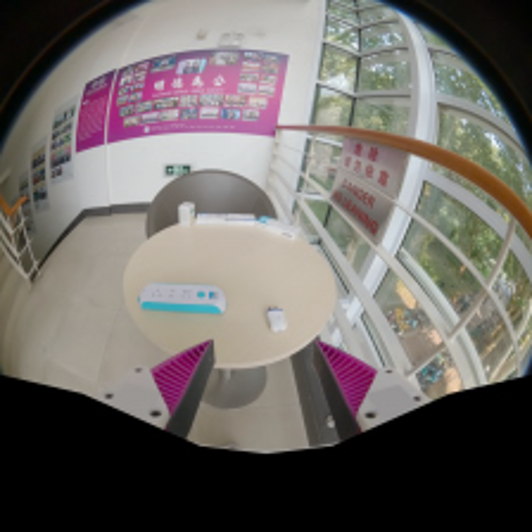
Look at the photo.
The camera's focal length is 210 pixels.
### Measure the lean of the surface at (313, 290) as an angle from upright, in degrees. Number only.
90

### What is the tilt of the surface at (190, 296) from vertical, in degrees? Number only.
89

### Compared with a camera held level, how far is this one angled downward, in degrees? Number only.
36

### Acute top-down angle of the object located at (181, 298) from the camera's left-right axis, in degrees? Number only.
7

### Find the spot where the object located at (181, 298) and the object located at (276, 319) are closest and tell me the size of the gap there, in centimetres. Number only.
8.9

